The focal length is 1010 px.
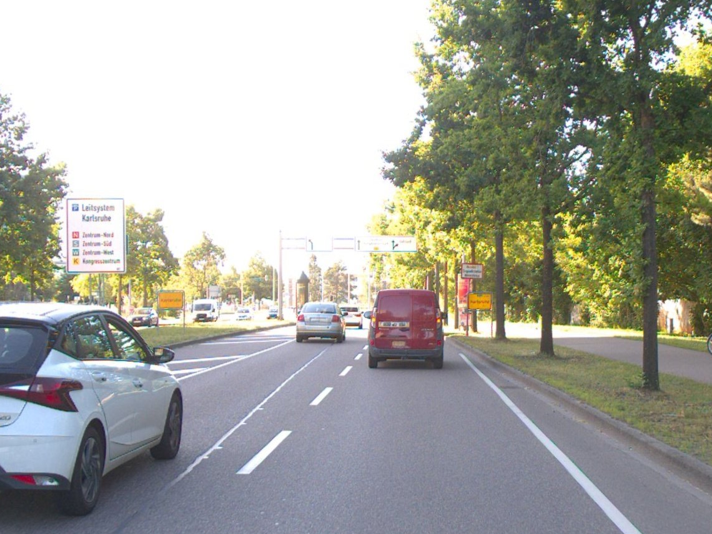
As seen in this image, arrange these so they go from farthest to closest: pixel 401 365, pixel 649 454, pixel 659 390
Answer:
pixel 401 365 > pixel 659 390 > pixel 649 454

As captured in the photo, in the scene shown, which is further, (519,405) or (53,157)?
(53,157)

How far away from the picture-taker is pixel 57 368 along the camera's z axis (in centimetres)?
679

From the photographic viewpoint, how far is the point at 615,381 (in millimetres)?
16885

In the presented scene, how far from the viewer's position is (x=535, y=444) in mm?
10763

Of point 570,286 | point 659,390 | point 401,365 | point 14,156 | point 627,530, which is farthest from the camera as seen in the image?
point 570,286

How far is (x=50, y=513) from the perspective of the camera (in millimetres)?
6378

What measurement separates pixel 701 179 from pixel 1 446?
108 ft

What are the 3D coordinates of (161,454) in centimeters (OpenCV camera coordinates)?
(-173, 160, 916)

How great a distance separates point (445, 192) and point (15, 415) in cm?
3246

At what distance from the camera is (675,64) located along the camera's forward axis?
1547cm

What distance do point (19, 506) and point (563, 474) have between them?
15.5 feet

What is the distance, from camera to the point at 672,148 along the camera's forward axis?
1856 centimetres

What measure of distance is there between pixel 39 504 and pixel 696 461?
5.53 metres

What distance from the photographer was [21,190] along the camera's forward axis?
55452 millimetres

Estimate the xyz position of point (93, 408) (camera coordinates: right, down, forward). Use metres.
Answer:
(-1.83, 0.95, 7.23)

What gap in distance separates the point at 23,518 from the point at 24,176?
52887mm

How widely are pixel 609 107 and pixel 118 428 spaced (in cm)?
1128

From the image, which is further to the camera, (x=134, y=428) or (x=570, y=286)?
(x=570, y=286)

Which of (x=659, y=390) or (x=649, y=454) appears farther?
(x=659, y=390)

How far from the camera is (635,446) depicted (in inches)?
418

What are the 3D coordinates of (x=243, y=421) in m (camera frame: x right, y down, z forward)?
(-1.39, 1.84, 12.69)

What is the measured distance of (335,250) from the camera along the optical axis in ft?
261
